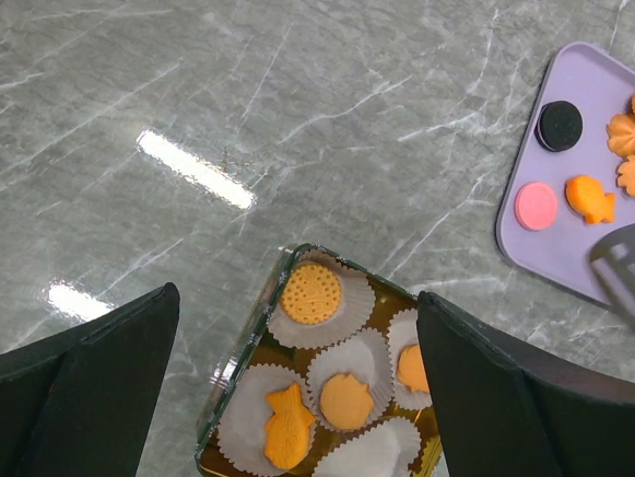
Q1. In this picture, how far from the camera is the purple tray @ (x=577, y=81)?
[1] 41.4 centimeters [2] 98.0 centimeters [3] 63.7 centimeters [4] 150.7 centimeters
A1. [1]

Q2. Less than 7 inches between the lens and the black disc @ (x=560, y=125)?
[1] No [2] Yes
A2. [1]

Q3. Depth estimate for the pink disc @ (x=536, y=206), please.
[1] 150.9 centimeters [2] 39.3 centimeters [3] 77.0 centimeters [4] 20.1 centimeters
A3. [2]

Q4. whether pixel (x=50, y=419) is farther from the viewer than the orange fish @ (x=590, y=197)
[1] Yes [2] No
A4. [2]

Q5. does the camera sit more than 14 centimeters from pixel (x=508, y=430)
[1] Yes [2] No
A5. [2]

